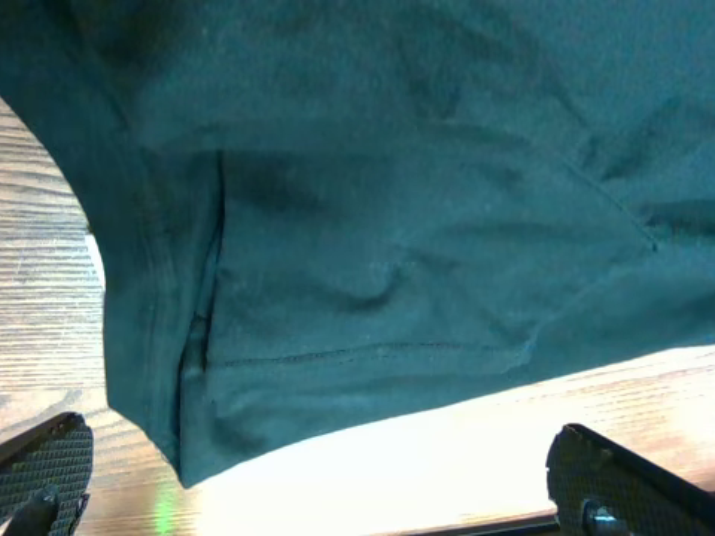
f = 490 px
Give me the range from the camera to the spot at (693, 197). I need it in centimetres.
about 21.4 centimetres

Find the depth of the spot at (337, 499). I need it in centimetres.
about 32.9 centimetres

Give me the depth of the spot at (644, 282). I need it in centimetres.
about 24.4 centimetres

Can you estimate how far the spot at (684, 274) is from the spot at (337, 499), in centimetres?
about 24.7 centimetres

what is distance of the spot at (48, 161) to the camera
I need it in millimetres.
about 146 millimetres

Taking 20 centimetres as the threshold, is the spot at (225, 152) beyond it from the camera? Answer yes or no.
no

